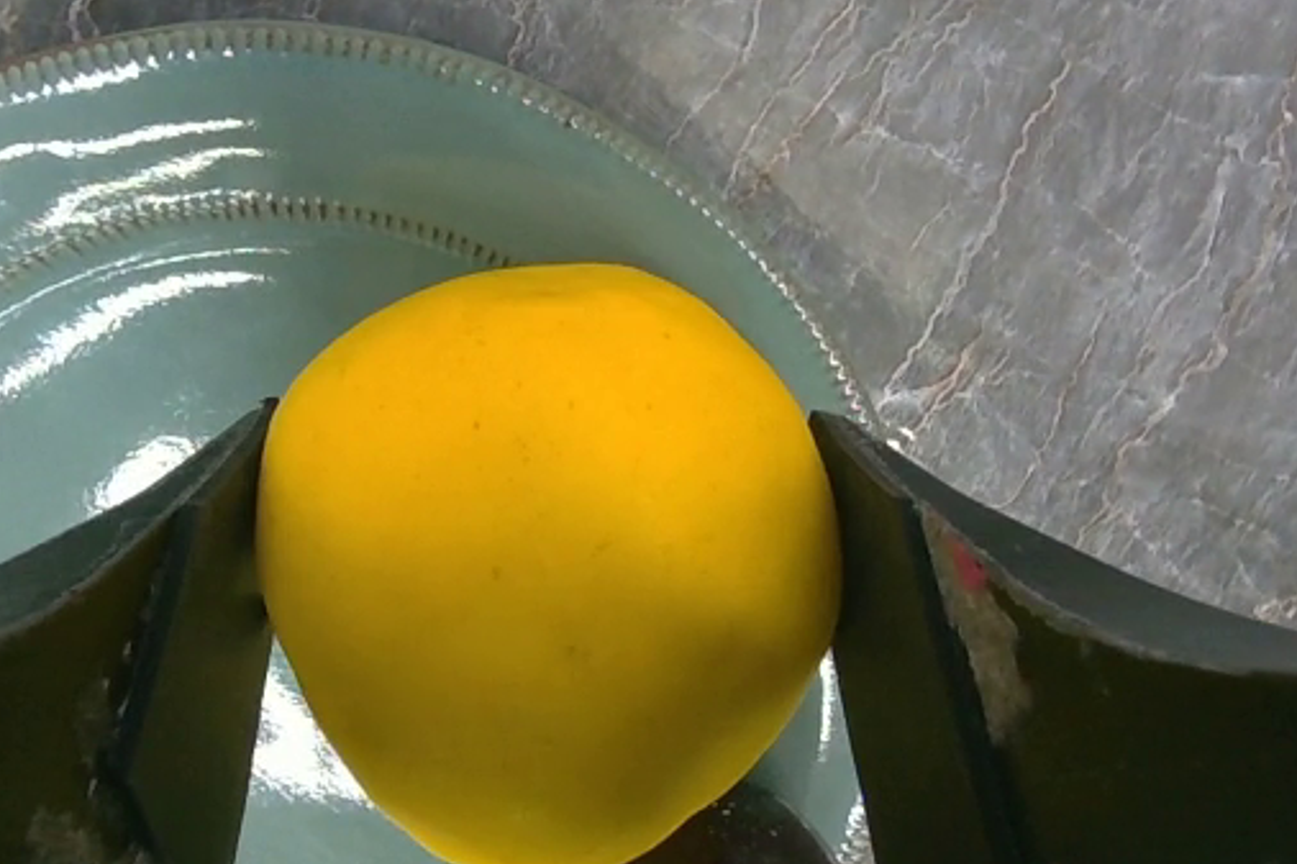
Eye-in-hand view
### Do you think the yellow fruit at <549, 555> is too wide for the gripper fingers if they open to 0.2 metres? (Y/N)
N.

### How do I get the yellow fruit at <549, 555> to the location of the glossy round plate at <52, 273>? Answer in camera directions: left/right, up/down, forward/back. [m]
0.082 metres left / 0.032 metres up / 0.054 metres forward.

